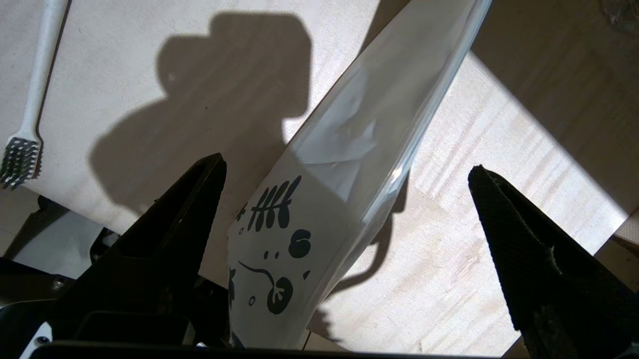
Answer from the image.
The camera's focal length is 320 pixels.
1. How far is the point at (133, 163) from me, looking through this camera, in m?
0.173 m
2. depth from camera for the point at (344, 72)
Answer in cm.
16.8 cm
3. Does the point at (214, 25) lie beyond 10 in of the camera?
no
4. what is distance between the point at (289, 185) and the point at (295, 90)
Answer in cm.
6.2 cm
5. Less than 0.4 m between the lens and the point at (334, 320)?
yes
